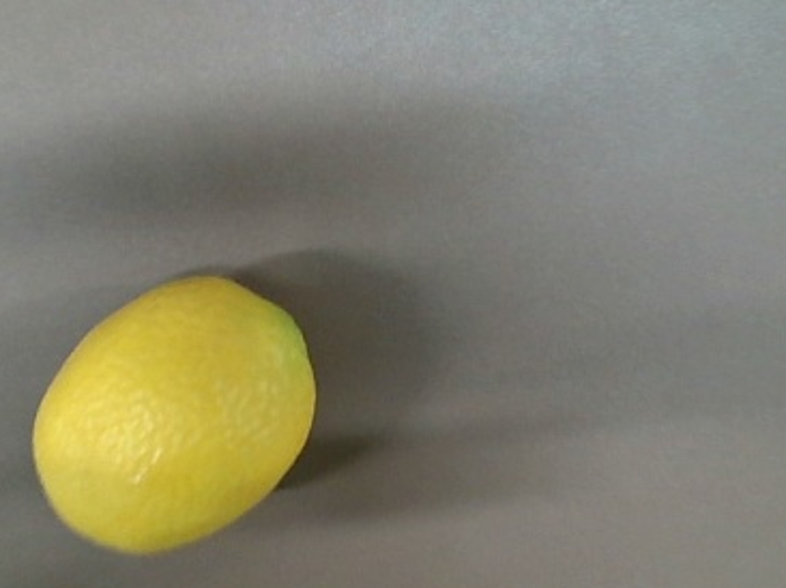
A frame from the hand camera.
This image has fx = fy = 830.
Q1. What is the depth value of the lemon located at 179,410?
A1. Approx. 198 millimetres

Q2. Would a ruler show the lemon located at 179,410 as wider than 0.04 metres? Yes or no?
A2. Yes

